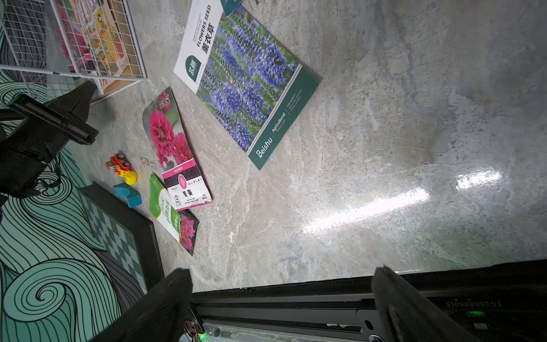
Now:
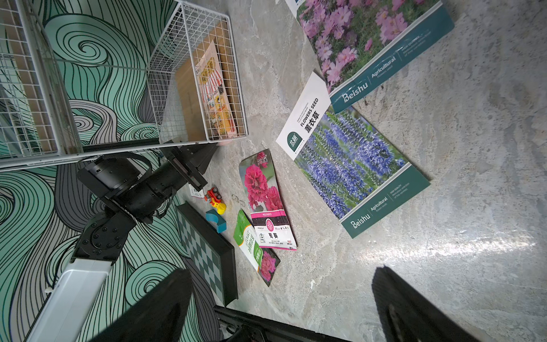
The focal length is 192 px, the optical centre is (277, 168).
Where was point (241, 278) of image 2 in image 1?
[165, 256]
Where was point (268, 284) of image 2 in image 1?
[192, 252]
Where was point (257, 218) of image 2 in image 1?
[170, 178]
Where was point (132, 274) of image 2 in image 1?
[14, 281]
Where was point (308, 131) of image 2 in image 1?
[206, 51]
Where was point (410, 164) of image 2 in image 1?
[301, 66]
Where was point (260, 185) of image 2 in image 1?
[166, 135]
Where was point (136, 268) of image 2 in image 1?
[21, 272]
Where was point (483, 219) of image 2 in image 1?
[363, 112]
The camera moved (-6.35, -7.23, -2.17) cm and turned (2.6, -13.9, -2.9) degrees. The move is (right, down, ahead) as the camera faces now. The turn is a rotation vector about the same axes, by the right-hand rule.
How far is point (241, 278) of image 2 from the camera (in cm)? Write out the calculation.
Match in image 1: (165, 256)
Lens distortion: small, but non-square pixels can throw off triangulation
Depth by eye ≈ 53.0 cm
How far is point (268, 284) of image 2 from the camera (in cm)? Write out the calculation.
Match in image 1: (192, 252)
Lens distortion: small, but non-square pixels can throw off triangulation
Depth by eye ≈ 43.3 cm
